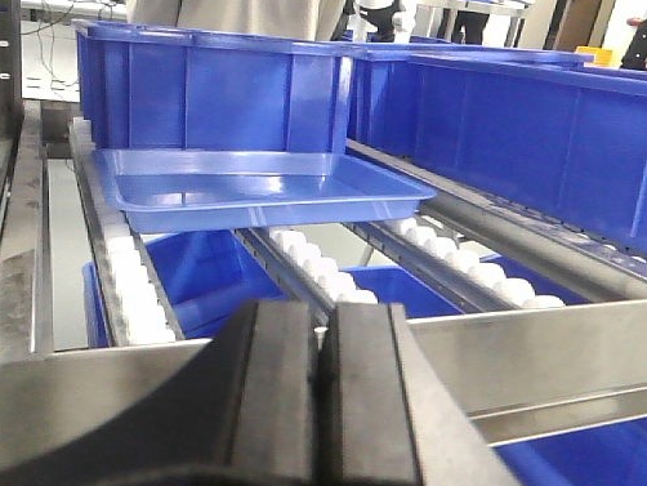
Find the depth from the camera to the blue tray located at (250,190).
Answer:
Looks like 747 mm.
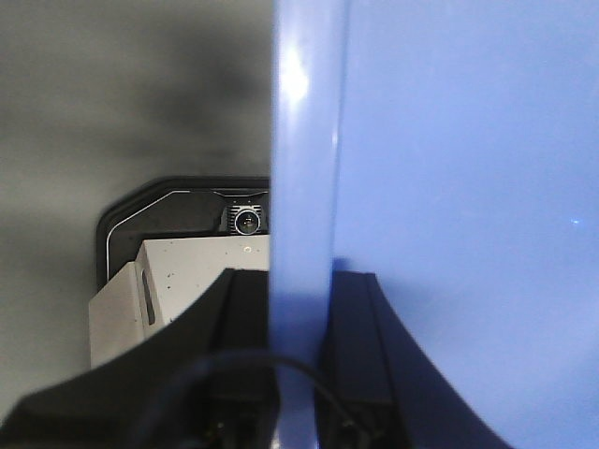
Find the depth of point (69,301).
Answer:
Looks like 998 mm.
